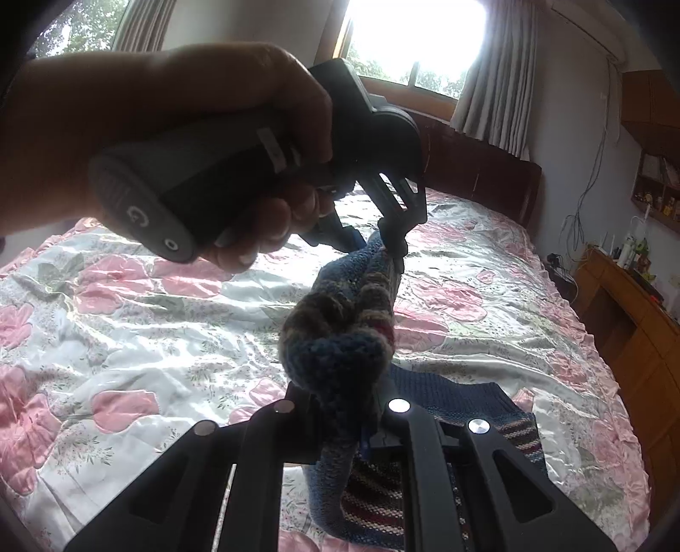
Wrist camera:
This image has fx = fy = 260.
The spot at pixel [479, 118] lies at roughly 118.3 cm from the camera.
Looking through the camera, the spot at pixel [545, 230] is about 146.8 cm away.
Of the spot at pixel [539, 250] and the spot at pixel [502, 260], nearest the camera position is the spot at pixel [502, 260].
The spot at pixel [514, 187] is at a depth of 131.9 cm.
Of the two, the spot at pixel [205, 148] and the spot at pixel [441, 311], the farther is the spot at pixel [441, 311].
The 3D distance between the spot at pixel [539, 250] and the spot at pixel [514, 187] comes to 58.2 cm.
